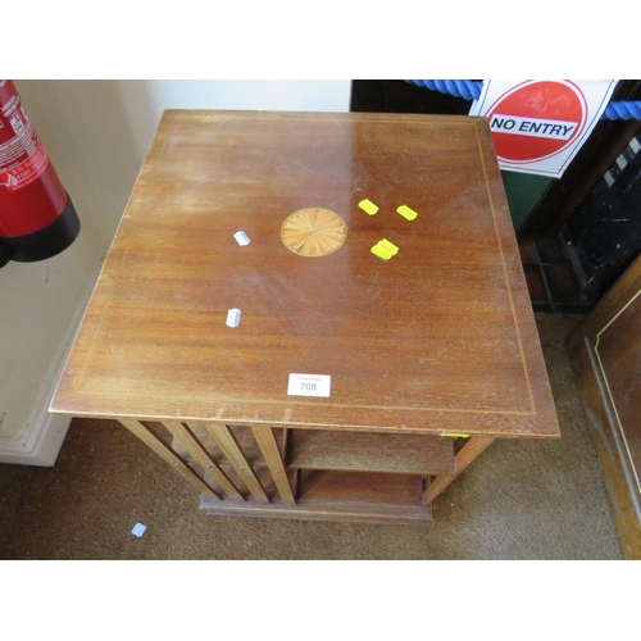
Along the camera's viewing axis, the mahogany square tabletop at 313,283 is 772 mm out.
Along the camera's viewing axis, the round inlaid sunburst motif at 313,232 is 805 mm out.
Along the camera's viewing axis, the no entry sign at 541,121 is 958 mm out.
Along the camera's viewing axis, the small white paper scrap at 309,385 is 707 mm out.
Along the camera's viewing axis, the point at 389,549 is 1073 mm out.
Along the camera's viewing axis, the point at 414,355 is 724 mm out.
